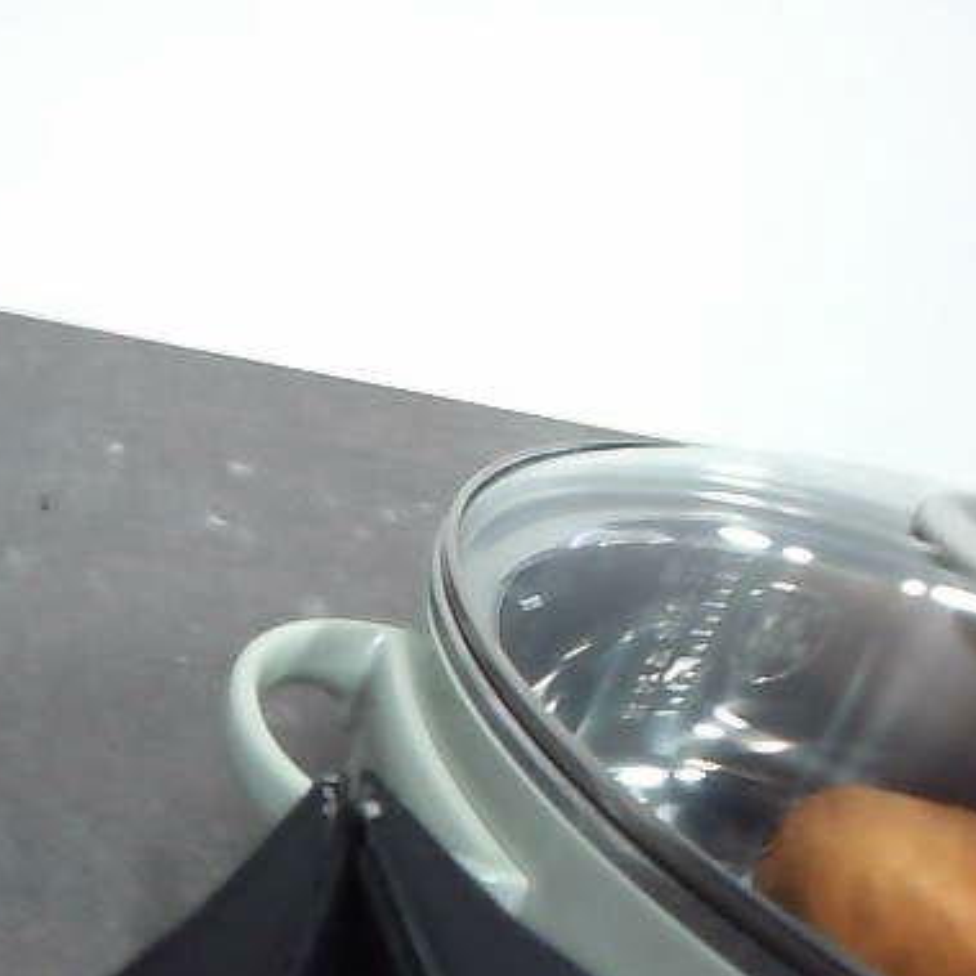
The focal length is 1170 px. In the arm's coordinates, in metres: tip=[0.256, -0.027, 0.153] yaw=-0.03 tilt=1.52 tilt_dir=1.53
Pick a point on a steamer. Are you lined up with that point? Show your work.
Steamer: at (536, 856)
Where the gripper would land if it went straight down: below the picture
Offset right in the picture ≈ 0.032 m
Offset up in the picture ≈ 0.025 m
Picture right, in the arm's axes = (cos(yaw), sin(yaw)) = (cos(-0.03), sin(-0.03)) = (1.000, -0.030)
Picture up, in the arm's axes = (-sin(yaw), cos(yaw)) = (0.030, 1.000)
Move = offset right * picture right + offset up * picture up = 0.032 * (1.000, -0.030) + 0.025 * (0.030, 1.000) = (0.033, 0.024) m
New position = tip + move = (0.256, -0.027) + (0.033, 0.024) = (0.289, -0.003) m
Distance to move = sqrt(0.033^2 + 0.024^2) = 0.041 m
Lined up (within 0.02 m)? 0.041 >= 0.02, so no
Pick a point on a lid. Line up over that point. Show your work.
Lid: at (717, 652)
Where the gripper would land if it went straight down: below the picture
Offset right in the picture ≈ 0.115 m
Offset up in the picture ≈ 0.176 m
Picture right, in the arm's axes = (cos(yaw), sin(yaw)) = (cos(-0.03), sin(-0.03)) = (1.000, -0.030)
Picture up, in the arm's axes = (-sin(yaw), cos(yaw)) = (0.030, 1.000)
Move = offset right * picture right + offset up * picture up = 0.115 * (1.000, -0.030) + 0.176 * (0.030, 1.000) = (0.120, 0.173) m
New position = tip + move = (0.256, -0.027) + (0.120, 0.173) = (0.376, 0.146) m
Distance to move = sqrt(0.120^2 + 0.173^2) = 0.211 m
Lined up already (within 0.02 m)? 0.211 >= 0.02, so no
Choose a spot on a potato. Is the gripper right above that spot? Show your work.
Potato: at (974, 920)
Where the gripper would land if it went straight down: below the picture
Offset right in the picture ≈ 0.141 m
Offset up in the picture ≈ 0.078 m
Picture right, in the arm's axes = (cos(yaw), sin(yaw)) = (cos(-0.03), sin(-0.03)) = (1.000, -0.030)
Picture up, in the arm's axes = (-sin(yaw), cos(yaw)) = (0.030, 1.000)
Move = offset right * picture right + offset up * picture up = 0.141 * (1.000, -0.030) + 0.078 * (0.030, 1.000) = (0.143, 0.074) m
New position = tip + move = (0.256, -0.027) + (0.143, 0.074) = (0.399, 0.047) m
Distance to move = sqrt(0.143^2 + 0.074^2) = 0.161 m
Lined up (within 0.02 m)? 0.161 >= 0.02, so no
